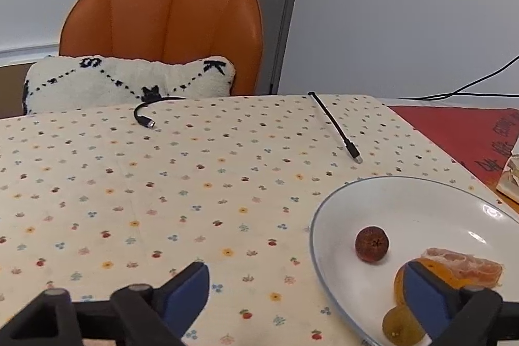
1. Is the cushion at (60, 82) neither left of the centre nor in the exact middle of the photo?
no
2. Which way should the camera pan to bring the white plate at (420, 215) to the centre of the view, left or right?
right
3. If the image centre were the origin and the x-axis pointed right, would the white plate at (420, 215)'s x value be negative or positive?
positive
